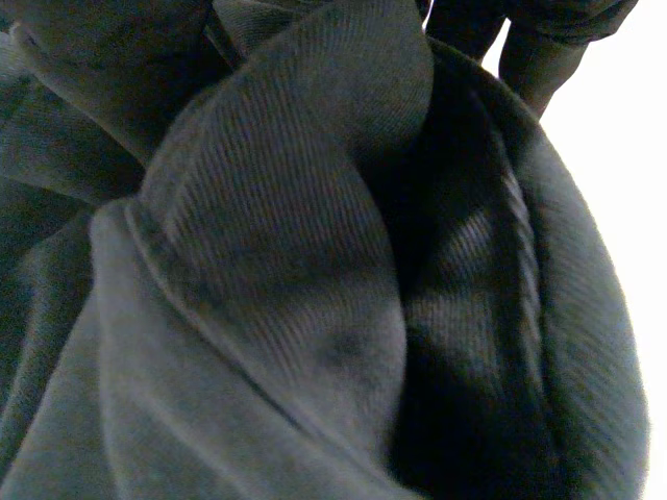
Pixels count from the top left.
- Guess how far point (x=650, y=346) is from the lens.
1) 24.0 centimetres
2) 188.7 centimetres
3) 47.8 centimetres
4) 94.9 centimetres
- 3
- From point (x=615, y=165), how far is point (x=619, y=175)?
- 1.4 centimetres
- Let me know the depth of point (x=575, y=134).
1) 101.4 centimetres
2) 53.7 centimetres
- 2
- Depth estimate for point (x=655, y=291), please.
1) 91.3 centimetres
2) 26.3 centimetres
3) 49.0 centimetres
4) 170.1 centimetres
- 3
